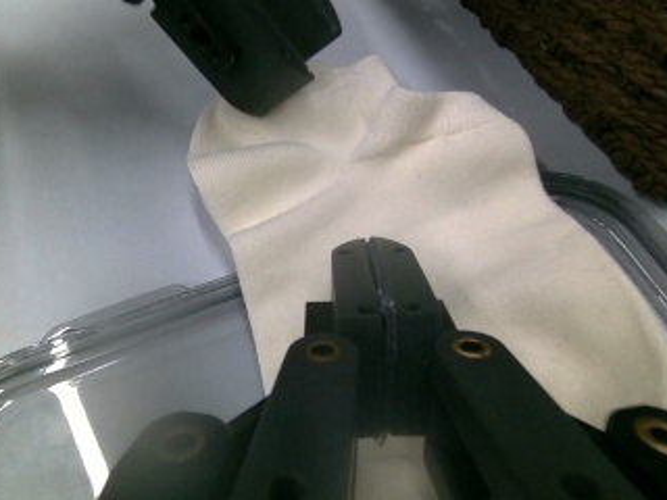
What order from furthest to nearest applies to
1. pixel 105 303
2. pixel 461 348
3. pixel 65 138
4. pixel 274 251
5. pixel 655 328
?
pixel 65 138 > pixel 105 303 > pixel 274 251 > pixel 655 328 > pixel 461 348

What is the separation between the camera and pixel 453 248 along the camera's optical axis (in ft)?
0.33

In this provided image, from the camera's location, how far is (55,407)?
0.390 ft

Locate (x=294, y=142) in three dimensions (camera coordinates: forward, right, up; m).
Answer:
(0.122, -0.010, 0.029)

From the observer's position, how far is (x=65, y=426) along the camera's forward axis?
0.12m

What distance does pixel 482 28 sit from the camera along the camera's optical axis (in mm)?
174

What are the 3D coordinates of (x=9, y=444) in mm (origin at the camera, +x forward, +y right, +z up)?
(116, -84, -51)

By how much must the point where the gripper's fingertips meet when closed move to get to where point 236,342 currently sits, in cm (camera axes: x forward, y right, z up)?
(0.9, -3.4, -1.9)

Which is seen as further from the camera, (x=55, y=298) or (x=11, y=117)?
(x=11, y=117)

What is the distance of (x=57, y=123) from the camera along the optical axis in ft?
0.58

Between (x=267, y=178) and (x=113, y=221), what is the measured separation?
6.7cm

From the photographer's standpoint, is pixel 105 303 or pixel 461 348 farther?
pixel 105 303

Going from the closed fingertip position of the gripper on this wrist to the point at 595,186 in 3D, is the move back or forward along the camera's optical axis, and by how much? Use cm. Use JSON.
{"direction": "forward", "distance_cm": 1.9}

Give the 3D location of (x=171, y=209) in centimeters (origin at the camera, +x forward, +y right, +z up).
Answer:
(14.8, -5.3, 1.3)

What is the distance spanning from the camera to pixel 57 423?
11.7cm

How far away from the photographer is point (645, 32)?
111 millimetres

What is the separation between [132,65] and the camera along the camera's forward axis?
18.8 centimetres

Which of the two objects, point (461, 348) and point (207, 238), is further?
point (207, 238)

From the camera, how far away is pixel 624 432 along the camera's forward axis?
0.05 m

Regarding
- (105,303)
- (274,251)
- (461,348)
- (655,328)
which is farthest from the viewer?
(105,303)

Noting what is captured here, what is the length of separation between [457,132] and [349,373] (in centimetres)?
7.2

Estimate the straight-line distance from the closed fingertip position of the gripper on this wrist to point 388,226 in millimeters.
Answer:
14

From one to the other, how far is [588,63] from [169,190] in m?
0.14

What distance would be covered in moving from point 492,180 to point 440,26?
10.2cm

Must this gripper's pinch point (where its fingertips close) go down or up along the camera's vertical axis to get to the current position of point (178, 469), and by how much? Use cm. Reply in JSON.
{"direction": "down", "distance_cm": 1.8}

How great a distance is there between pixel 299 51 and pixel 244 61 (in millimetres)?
32

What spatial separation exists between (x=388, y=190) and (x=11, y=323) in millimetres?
118
